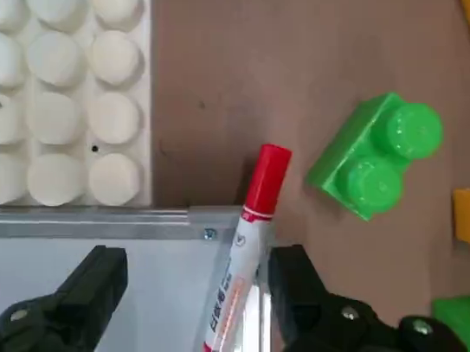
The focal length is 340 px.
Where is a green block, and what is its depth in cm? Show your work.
Position in the image: (389, 131)
Endpoints: (341, 202), (415, 103)
Size in pixels = √((415 - 341)² + (202 - 103)²) = 124 px
Actual size ≈ 5.9 cm
Depth = focal length · actual size / size in pixels = 340 · 5.9 / 124 = 16.2 cm
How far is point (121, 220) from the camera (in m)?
0.176
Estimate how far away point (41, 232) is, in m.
0.178
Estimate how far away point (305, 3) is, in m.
0.208
